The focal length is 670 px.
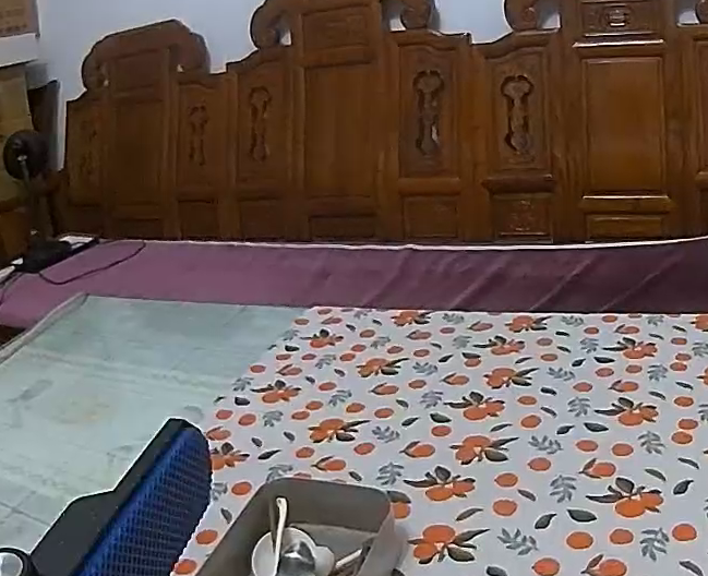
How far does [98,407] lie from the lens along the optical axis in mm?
855

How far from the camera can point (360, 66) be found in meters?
1.64

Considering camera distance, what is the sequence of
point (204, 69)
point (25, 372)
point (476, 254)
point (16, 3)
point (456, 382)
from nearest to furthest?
point (456, 382), point (25, 372), point (476, 254), point (204, 69), point (16, 3)

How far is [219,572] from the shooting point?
497mm

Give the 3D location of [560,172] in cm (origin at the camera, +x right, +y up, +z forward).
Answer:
(46.6, 26.2, 146.3)

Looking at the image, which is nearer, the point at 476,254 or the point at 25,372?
the point at 25,372

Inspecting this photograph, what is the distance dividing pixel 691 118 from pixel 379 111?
75.5 centimetres

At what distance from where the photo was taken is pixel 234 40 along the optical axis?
5.992ft

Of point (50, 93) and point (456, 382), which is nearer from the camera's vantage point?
point (456, 382)

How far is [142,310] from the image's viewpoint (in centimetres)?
114.6

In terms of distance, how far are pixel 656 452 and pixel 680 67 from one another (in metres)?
1.07

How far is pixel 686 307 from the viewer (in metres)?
1.06

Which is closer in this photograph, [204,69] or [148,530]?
[148,530]

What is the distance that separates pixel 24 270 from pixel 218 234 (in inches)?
24.15

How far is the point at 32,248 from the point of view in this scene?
1.97 m

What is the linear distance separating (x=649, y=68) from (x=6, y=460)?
143.5 cm

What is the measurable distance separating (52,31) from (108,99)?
1.424 feet

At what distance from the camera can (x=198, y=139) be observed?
6.212 ft

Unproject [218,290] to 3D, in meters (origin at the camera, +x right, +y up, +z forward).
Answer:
(-0.308, -0.008, 1.509)

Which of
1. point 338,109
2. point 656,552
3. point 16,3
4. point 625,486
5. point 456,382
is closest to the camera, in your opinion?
point 656,552

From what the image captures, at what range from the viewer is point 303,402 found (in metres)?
0.79

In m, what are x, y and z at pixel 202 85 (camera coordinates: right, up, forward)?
(-0.456, 0.574, 1.865)

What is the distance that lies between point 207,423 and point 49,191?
1.65 m
